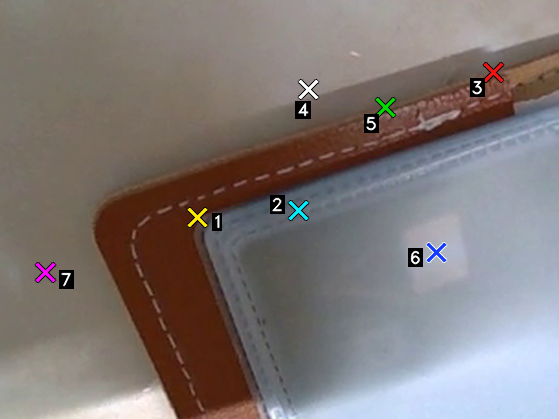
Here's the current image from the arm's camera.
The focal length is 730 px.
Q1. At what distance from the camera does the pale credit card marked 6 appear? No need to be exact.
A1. 0.10 meters.

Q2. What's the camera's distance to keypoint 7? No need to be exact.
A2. 0.10 meters.

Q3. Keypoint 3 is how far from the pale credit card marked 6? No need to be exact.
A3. 0.03 meters.

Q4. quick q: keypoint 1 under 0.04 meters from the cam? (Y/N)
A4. N.

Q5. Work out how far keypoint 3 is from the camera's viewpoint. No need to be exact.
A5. 0.10 meters.

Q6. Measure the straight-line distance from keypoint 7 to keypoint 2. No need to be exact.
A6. 0.03 meters.

